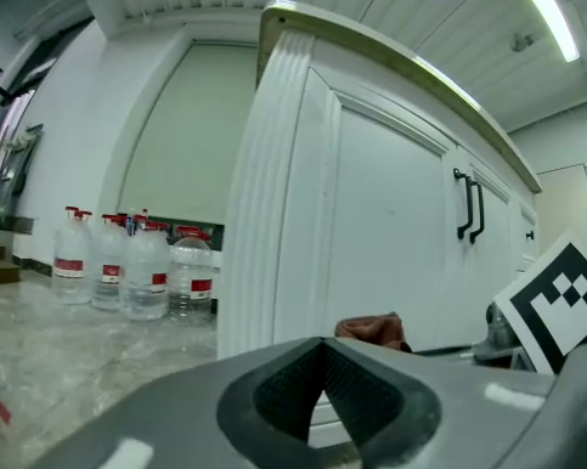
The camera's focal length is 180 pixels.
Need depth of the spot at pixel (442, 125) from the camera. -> around 9.6 in
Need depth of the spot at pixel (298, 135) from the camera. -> around 7.2 in
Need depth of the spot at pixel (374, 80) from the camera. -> around 8.7 in
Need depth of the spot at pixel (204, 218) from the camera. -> around 50.9 in
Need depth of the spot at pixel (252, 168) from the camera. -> around 6.8 in
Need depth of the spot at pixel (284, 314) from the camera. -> around 6.4 in
